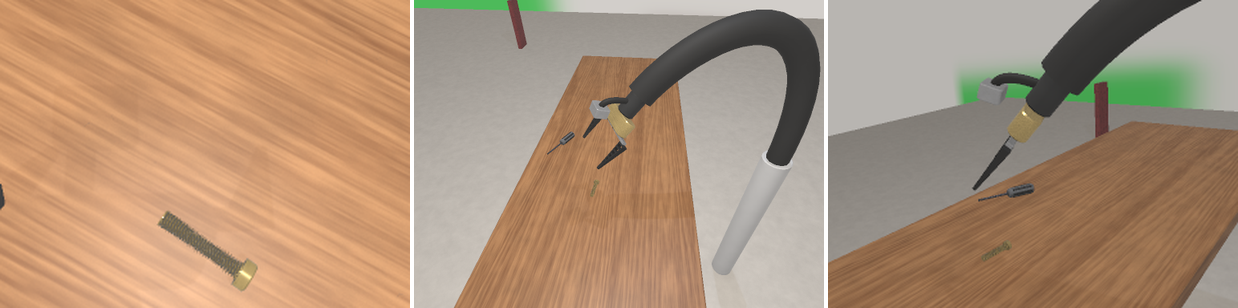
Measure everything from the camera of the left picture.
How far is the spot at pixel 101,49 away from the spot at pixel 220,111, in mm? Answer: 84
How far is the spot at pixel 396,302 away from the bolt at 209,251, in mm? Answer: 106
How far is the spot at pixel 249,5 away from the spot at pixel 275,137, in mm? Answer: 95
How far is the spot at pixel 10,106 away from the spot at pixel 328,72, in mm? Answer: 195
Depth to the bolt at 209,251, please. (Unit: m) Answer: 0.242
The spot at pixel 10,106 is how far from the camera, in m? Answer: 0.270
